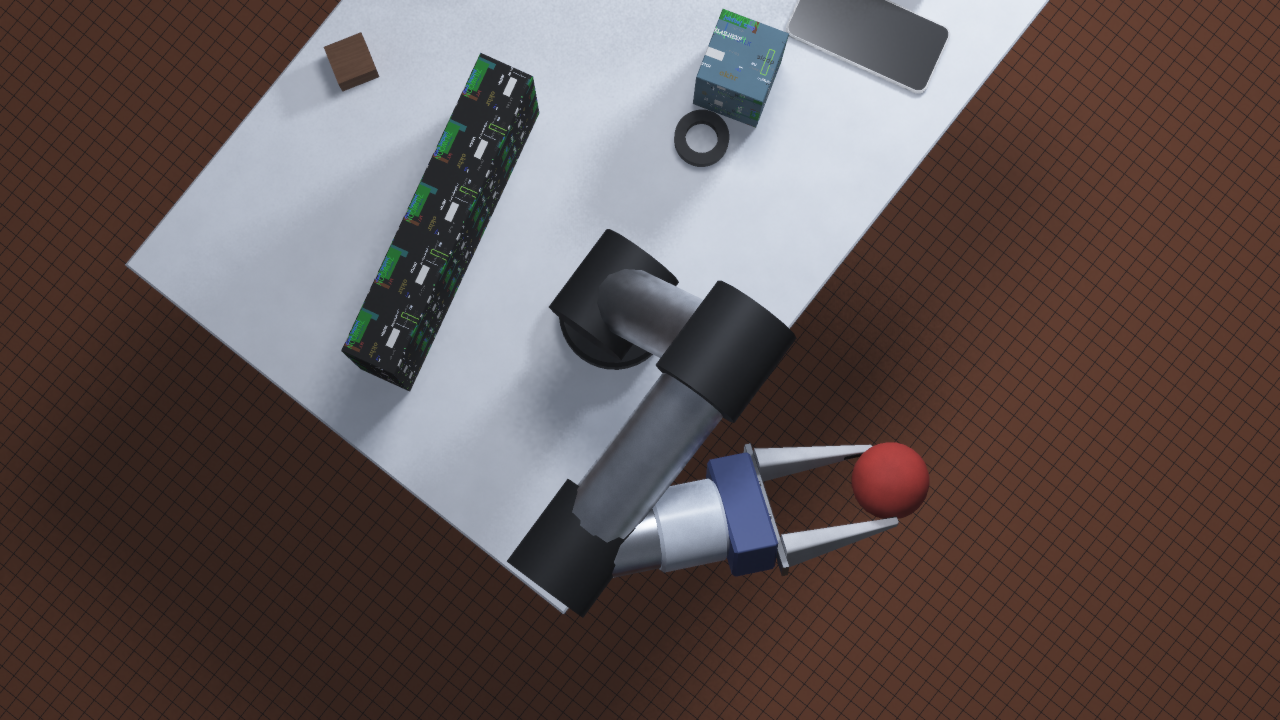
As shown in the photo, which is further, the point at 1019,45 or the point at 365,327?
the point at 1019,45

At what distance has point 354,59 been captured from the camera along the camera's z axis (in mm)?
2687

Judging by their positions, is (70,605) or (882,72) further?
(70,605)

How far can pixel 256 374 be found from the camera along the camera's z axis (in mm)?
3386

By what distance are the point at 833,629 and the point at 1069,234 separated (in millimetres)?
570

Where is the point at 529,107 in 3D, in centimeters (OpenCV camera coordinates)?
(-10.5, -24.0, 261.9)

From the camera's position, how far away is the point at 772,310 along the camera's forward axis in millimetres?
2706

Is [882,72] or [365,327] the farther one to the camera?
[882,72]

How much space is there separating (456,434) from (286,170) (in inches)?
12.26

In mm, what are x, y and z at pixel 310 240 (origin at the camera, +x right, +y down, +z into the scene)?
(-325, -118, 2710)

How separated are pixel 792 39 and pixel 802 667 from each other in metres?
0.93

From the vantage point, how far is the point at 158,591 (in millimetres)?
3361

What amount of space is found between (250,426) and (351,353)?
899 millimetres

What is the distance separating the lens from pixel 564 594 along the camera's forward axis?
93.21 inches

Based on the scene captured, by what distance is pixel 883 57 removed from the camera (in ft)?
8.93

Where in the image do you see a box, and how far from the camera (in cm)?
(444,223), 252.4 cm

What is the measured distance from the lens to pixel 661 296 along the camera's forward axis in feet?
7.91

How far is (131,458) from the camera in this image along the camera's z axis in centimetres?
337.6

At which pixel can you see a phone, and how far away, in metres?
(873, 38), 2.723 metres
